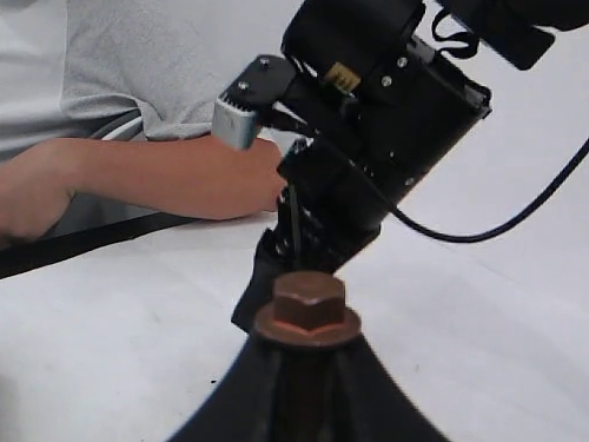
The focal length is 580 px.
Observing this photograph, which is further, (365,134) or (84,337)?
(84,337)

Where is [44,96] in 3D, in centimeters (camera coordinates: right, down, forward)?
(-31.2, -15.6, 73.3)

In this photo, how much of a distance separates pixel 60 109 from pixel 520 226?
593mm

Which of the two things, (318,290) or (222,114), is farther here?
(222,114)

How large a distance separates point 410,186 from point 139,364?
0.29 metres

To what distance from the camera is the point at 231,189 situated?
0.70 meters

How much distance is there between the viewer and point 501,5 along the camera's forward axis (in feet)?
0.92

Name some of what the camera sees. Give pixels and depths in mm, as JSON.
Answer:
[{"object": "bolt", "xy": [306, 310], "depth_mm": 104}]

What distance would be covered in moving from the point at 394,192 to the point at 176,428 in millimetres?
251

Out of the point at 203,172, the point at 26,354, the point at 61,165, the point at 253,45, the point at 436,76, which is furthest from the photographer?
the point at 253,45

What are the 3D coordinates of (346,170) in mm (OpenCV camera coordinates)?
(28, -27, 310)

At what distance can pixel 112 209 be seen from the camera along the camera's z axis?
0.71 m

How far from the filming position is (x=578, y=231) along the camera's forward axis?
0.70 metres

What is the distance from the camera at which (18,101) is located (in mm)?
726

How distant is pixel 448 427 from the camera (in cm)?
49.6

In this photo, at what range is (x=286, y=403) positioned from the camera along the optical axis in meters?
0.11

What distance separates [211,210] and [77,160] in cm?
17.8

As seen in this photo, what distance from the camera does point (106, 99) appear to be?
0.72 meters
